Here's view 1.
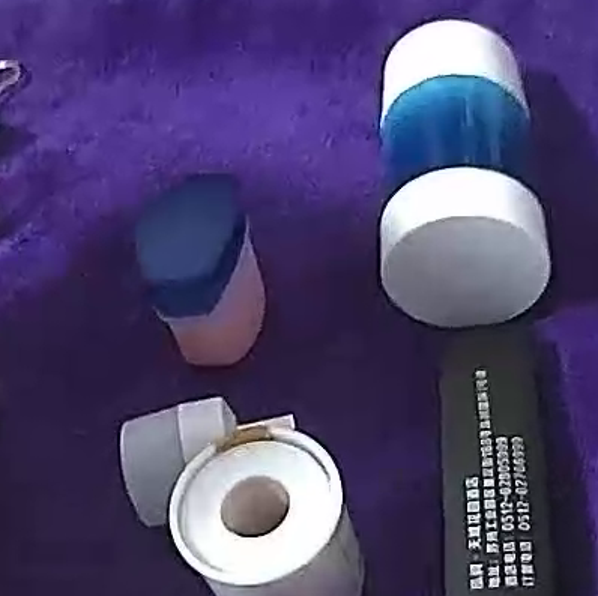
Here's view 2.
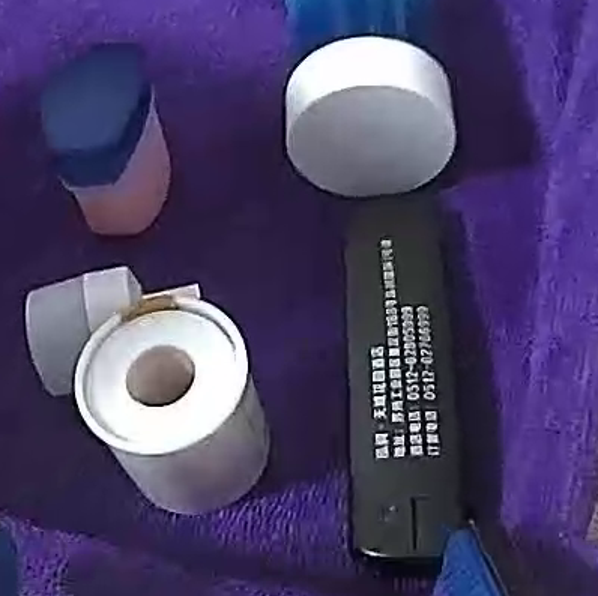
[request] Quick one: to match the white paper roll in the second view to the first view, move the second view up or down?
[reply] Down
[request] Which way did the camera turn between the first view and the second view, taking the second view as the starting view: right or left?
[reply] Left
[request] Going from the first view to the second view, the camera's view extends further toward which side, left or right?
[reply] Right
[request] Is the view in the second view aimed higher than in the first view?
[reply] No
